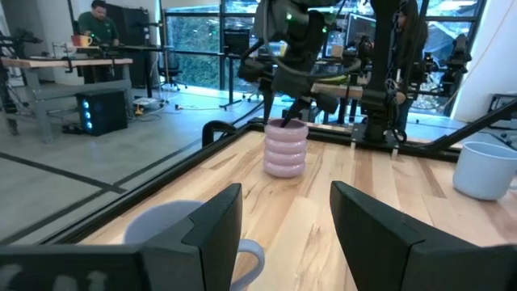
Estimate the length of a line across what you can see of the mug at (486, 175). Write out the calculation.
True size ≈ 10.8 cm
Edges: (481, 199), (493, 144)
Size in the image = √((493 - 481)² + (199 - 144)²) = 56 px
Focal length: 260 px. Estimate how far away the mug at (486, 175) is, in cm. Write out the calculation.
Depth = focal length · true size / size in the image = 260 · 10.8 / 56 = 50.1 cm
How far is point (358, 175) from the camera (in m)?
0.564
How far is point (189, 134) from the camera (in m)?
3.154
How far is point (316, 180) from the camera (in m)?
0.534
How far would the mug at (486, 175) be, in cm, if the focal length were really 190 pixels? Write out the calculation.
Depth = focal length · true size / size in the image = 190 · 10.8 / 56 = 36.6 cm
